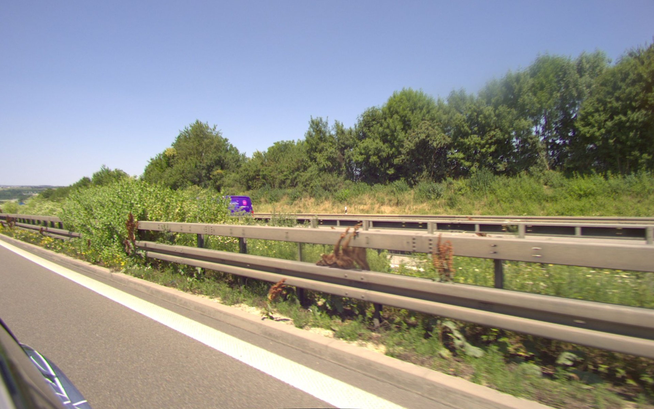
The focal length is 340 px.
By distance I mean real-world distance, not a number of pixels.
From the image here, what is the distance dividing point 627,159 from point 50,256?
102ft

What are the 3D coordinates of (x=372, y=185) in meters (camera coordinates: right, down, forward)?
(5.21, -1.79, 35.27)

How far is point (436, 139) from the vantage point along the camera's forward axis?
2947 cm

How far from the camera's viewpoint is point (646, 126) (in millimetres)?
21595

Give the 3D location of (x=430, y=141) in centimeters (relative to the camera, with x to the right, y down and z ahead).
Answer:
(919, -507, 2889)

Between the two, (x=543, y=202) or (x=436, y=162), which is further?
(x=436, y=162)

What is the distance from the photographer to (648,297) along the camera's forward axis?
2.85 metres

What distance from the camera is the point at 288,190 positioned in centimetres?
4153

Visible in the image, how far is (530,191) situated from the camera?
2348 centimetres

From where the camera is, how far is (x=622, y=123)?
2127cm

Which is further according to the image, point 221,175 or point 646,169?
point 221,175

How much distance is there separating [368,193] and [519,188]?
518 inches

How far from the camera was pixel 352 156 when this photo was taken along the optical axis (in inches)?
1420

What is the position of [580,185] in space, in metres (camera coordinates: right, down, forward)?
(16.63, -1.14, 21.85)

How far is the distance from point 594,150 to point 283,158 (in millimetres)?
31819

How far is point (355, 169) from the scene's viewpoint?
123ft

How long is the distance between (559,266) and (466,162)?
1062 inches

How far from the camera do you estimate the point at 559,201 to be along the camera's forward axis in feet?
72.7

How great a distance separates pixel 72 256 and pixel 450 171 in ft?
90.0

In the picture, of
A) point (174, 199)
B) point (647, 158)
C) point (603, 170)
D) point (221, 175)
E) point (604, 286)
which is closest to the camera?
point (604, 286)

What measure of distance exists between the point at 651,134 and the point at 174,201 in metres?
26.9

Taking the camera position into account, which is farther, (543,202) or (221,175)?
(221,175)

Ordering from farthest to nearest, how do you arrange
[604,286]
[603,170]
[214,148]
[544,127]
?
[214,148] > [544,127] > [603,170] > [604,286]
